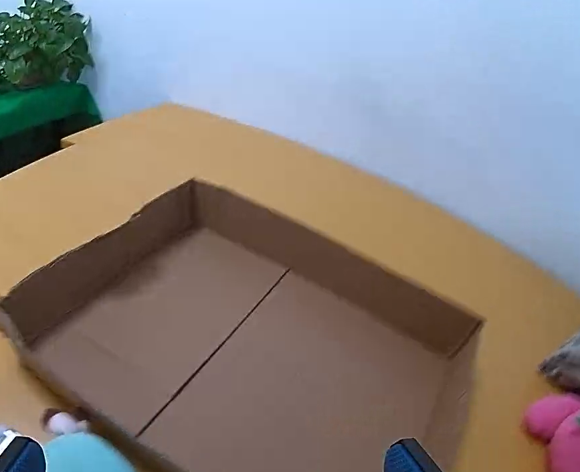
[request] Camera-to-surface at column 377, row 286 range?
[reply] roughly 0.521 meters
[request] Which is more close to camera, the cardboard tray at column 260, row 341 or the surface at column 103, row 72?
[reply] the cardboard tray at column 260, row 341
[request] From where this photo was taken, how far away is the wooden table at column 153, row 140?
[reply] roughly 0.909 meters
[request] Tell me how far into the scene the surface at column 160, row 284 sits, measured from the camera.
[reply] roughly 0.512 meters
